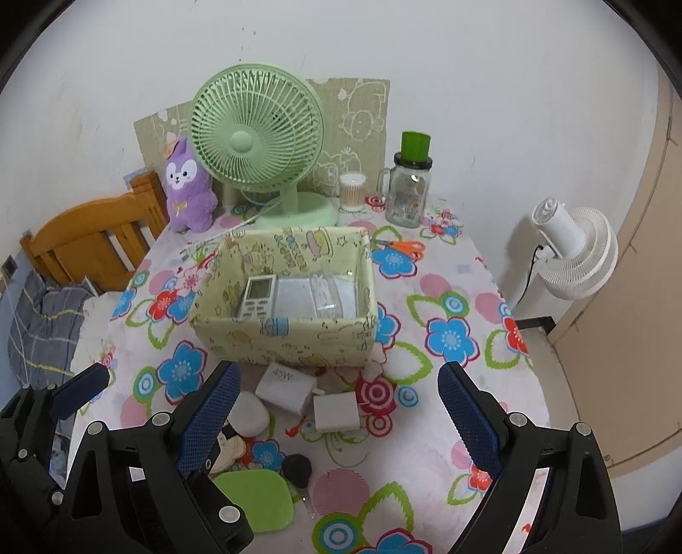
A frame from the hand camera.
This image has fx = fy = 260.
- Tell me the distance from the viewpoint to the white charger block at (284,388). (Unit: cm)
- 26.7 cm.
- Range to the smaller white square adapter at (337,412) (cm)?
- 24.8 cm.
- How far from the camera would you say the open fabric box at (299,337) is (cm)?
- 24.8 cm.
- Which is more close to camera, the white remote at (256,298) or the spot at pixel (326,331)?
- The spot at pixel (326,331).
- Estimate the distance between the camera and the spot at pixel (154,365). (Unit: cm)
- 30.2 cm.
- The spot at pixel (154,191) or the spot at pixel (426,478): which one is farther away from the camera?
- The spot at pixel (154,191).
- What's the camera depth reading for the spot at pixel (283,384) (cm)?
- 26.9 cm.
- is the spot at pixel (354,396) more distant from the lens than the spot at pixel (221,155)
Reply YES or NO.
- NO.
